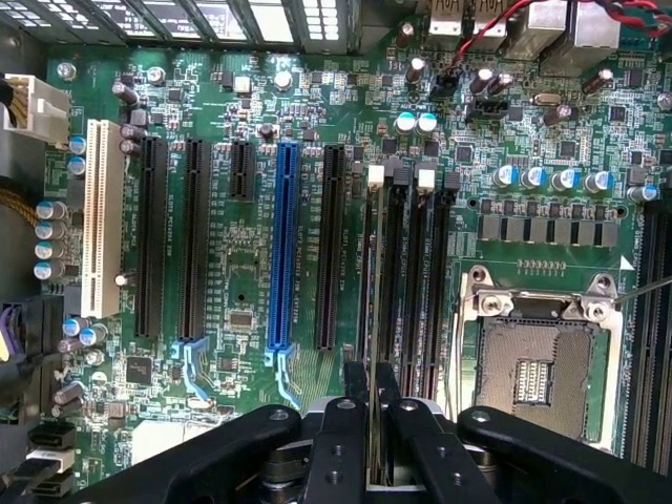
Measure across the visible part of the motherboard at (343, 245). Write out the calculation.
Actual span ≈ 27.4 cm
Edges: (38, 263), (644, 228)
Span in pixels = sqrt((644 - 38)^2 + (263 - 228)^2) = 607 px
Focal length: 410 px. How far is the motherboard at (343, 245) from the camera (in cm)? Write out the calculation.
Distance = focal length * actual span / span in pixels = 410 * 27.4 / 607 = 18.5 cm
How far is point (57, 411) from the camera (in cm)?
18.3
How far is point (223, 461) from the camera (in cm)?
8.6
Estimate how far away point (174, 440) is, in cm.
18.7
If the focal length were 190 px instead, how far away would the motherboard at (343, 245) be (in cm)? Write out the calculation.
Distance = focal length * actual span / span in pixels = 190 * 27.4 / 607 = 8.6 cm
